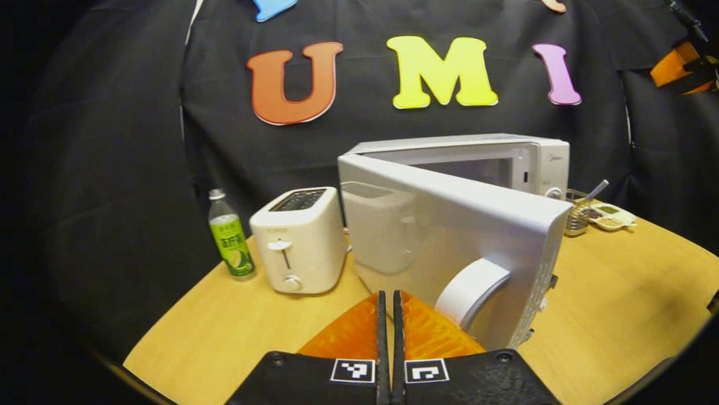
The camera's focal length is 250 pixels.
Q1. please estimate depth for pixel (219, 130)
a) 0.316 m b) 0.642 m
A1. b) 0.642 m

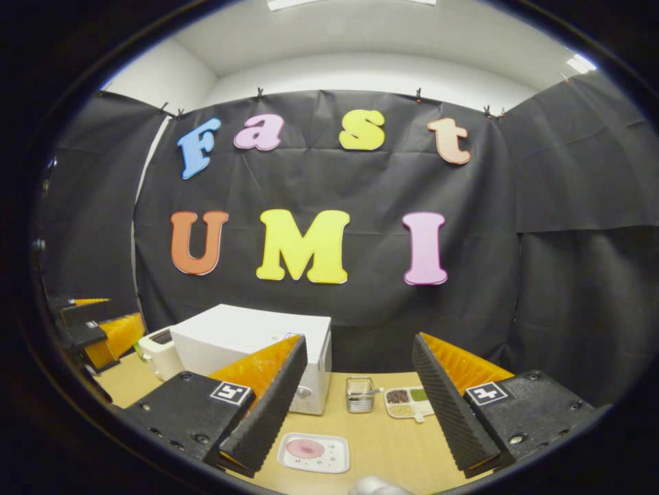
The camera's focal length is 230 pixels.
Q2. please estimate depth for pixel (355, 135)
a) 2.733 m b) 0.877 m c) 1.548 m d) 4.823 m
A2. b) 0.877 m

